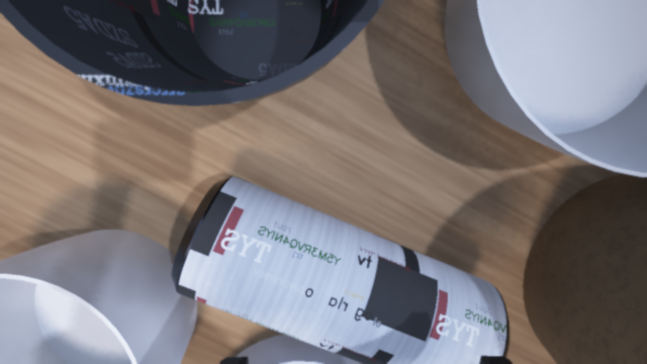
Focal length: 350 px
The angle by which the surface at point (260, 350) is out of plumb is 0°.
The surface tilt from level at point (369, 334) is 8°.
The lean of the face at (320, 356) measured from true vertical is 0°.
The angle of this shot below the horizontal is 82°.
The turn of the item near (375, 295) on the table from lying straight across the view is 23°.
